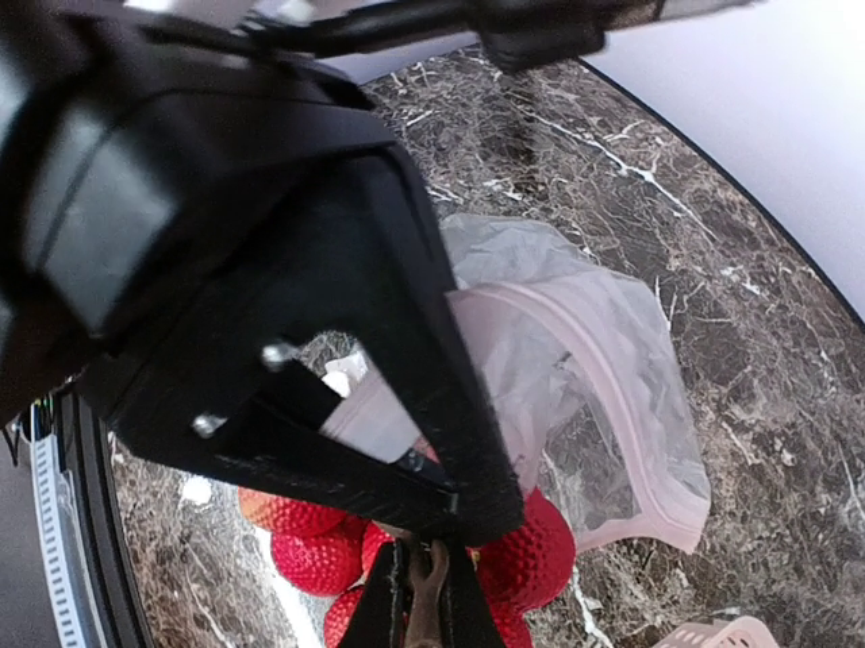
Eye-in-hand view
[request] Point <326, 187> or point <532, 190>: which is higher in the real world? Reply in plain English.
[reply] Point <326, 187> is higher.
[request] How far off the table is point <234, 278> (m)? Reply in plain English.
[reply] Its height is 0.296 m.
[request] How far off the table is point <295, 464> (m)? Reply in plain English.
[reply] It's 0.258 m up.
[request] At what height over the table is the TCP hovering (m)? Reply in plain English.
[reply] The drop is 0.231 m.
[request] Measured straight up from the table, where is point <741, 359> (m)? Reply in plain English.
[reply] Its height is 0.000 m.
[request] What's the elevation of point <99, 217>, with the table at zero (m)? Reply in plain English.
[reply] It's 0.318 m up.
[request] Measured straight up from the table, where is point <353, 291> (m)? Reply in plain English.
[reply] It's 0.291 m up.
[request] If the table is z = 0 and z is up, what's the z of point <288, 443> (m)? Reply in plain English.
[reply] Its height is 0.258 m.
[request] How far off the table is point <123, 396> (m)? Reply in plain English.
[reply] Its height is 0.283 m.
